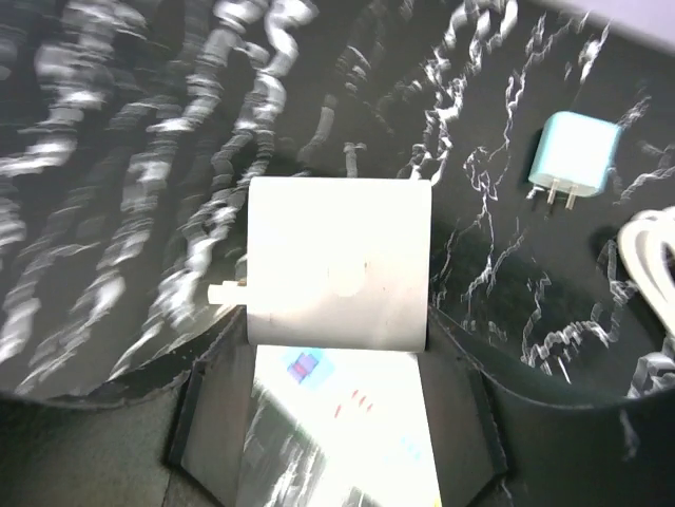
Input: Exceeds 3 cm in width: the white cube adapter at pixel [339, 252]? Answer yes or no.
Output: Yes
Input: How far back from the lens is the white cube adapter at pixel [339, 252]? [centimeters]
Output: 12.4 cm
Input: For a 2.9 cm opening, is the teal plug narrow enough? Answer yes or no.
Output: No
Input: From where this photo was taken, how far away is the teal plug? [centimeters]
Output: 26.0 cm
